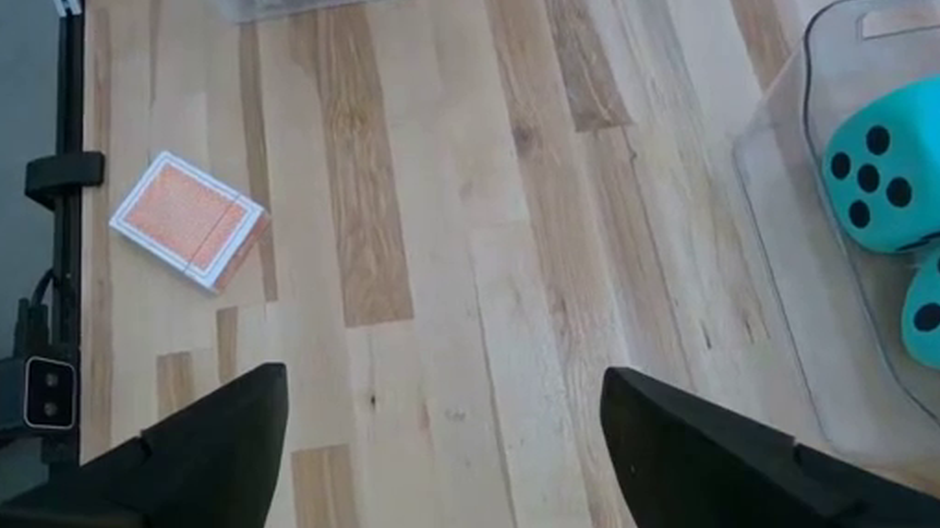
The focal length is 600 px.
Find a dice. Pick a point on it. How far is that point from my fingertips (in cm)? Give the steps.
Where the fingertips would meet: at (449, 391), depth ≈ 10.9 cm
Dice: at (900, 167), depth ≈ 32.7 cm
Forward = object depth - fingertip depth = 32.7 - 10.9 = 21.8 cm
Right of the fingertips ≈ 27.0 cm
Down from the fingertips ≈ -8.6 cm
Total distance = √(forward² + right² + down²) = √(21.8² + 27.0² + (-8.6)²) = 35.8 cm
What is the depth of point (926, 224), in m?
0.325
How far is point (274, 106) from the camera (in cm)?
45.2
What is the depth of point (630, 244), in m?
0.399
